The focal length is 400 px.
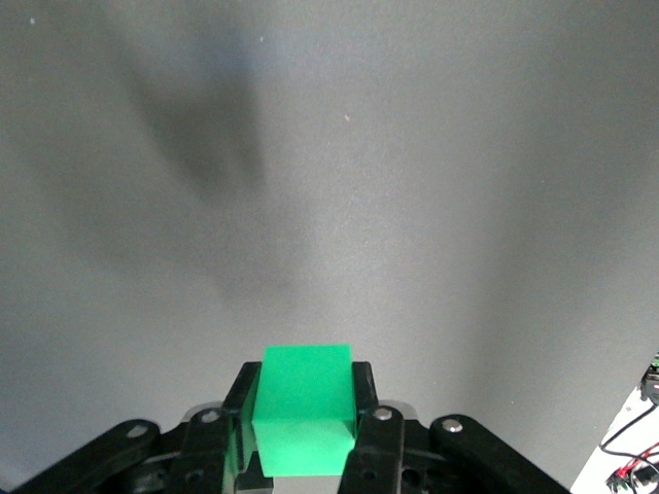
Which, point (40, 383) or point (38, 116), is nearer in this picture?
point (38, 116)

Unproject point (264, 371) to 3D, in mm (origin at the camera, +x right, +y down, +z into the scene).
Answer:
(-25, 44, 148)

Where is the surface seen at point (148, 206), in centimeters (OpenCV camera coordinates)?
(-9.9, -2.4, 21.3)

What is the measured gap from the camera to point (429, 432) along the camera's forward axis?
11.4 cm

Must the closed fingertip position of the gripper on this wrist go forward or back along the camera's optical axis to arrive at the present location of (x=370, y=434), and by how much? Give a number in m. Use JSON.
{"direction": "back", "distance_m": 0.057}

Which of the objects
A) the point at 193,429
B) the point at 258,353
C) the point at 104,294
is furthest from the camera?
the point at 258,353

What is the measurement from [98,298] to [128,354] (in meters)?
0.053

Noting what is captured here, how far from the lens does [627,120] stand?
0.234 meters

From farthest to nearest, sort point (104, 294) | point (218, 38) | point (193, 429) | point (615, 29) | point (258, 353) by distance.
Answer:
point (258, 353) → point (104, 294) → point (615, 29) → point (218, 38) → point (193, 429)

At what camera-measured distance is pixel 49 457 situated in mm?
325

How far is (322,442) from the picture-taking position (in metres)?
0.136

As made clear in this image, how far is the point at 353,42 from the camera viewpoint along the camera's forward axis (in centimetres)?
18.3

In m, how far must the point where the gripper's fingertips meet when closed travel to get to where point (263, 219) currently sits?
0.109

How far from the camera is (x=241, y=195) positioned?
0.718 feet

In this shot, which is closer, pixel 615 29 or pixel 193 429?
pixel 193 429

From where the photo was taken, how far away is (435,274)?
0.926 ft

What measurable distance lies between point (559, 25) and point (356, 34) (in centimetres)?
10.3

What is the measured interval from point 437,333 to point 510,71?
0.199 metres

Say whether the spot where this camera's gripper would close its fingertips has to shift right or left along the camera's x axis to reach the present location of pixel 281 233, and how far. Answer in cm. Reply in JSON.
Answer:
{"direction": "left", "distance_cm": 2.0}

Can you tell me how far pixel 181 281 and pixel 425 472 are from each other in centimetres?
18.8

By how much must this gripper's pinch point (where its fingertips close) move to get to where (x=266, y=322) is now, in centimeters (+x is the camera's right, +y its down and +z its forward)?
(-3.6, -1.2, 11.6)

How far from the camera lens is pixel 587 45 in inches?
8.02

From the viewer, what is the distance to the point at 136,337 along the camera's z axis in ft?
0.875

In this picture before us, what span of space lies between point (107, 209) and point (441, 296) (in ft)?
0.739

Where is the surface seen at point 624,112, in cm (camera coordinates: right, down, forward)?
(17.0, -8.1, 23.1)

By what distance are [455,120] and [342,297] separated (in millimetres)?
135
